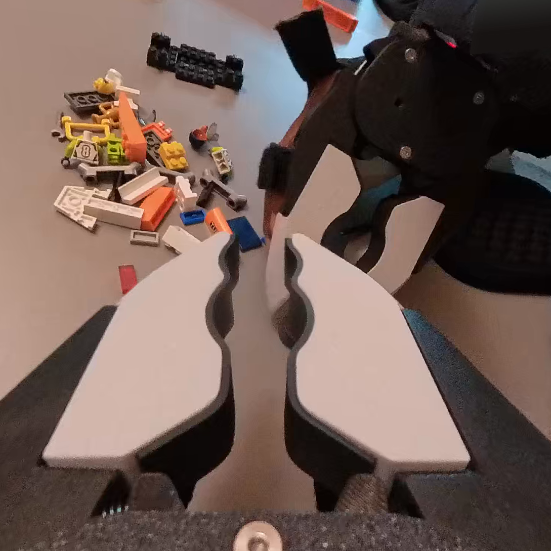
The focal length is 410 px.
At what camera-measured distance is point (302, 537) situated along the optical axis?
0.167 feet

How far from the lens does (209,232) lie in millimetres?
257

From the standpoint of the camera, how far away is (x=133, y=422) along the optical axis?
6.8cm

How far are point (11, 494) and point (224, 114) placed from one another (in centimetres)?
31.6

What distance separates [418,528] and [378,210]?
18.7cm

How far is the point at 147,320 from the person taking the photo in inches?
3.51

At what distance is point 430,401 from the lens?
7.4 cm

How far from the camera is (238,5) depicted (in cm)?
44.3

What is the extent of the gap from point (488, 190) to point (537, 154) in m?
0.057

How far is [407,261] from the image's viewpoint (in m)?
0.220

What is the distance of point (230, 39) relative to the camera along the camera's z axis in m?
0.397

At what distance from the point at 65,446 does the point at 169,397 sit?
0.057 feet

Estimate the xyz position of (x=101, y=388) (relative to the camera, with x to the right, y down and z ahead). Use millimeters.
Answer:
(-32, 20, 73)

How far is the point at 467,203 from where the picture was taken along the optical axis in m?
0.216

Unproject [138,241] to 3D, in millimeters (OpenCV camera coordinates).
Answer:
(-80, -21, 233)

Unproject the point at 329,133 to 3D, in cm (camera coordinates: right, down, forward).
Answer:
(2.5, -6.8, 19.3)
